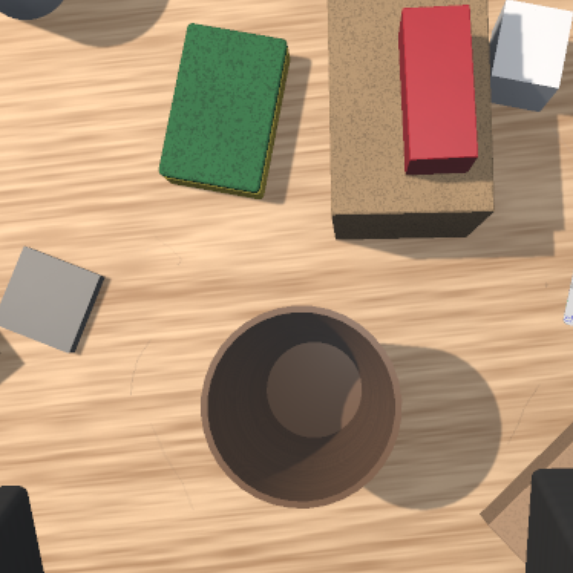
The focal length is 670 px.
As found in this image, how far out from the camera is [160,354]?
1.354 feet

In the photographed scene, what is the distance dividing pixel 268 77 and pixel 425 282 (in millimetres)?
152

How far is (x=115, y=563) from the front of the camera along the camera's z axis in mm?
405

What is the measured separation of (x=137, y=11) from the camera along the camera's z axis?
0.43m

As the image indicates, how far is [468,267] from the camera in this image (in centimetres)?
39.9

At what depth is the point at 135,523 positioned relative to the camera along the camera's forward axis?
40.6 cm

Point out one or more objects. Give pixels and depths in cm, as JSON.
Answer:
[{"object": "block", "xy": [437, 89], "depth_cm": 29.7}, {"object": "sponge", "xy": [225, 111], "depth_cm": 39.6}, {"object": "box", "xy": [376, 109], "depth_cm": 32.9}, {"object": "cup", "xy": [301, 406], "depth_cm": 39.8}, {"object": "tile", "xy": [48, 301], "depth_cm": 41.4}]

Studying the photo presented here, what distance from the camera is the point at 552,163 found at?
399mm

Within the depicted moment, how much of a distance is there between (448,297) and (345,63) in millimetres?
151

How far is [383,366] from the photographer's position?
0.30 m

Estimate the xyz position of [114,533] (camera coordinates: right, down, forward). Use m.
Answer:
(-0.102, 0.148, 0.407)

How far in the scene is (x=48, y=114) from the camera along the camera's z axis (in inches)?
17.02

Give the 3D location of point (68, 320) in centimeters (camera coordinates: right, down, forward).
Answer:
(-13.0, 2.1, 41.1)
